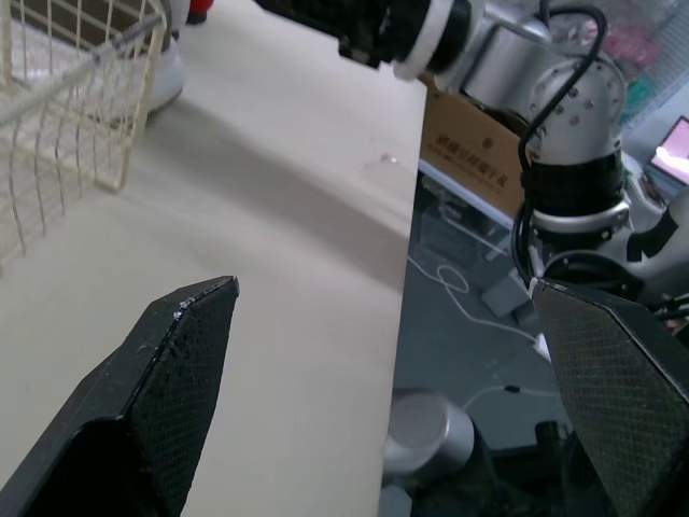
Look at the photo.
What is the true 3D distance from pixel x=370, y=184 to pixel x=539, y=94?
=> 6.3 in
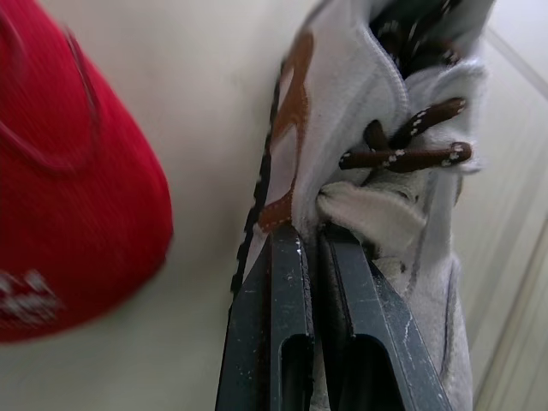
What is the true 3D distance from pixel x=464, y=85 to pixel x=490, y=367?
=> 5.0 in
